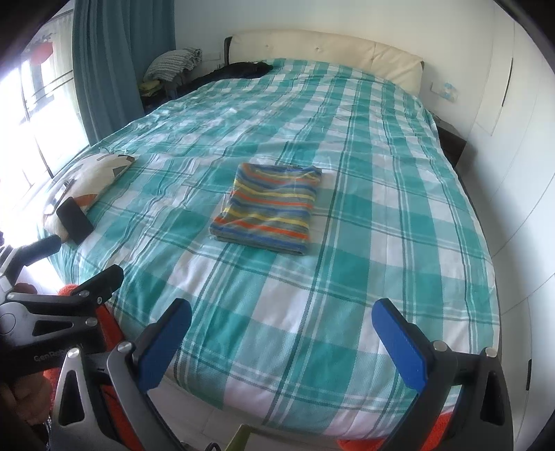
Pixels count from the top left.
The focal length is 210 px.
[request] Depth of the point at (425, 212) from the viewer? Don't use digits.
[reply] Eighteen inches.
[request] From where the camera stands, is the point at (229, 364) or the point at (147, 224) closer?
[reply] The point at (229, 364).
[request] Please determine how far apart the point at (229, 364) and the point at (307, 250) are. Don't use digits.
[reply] Ten inches.
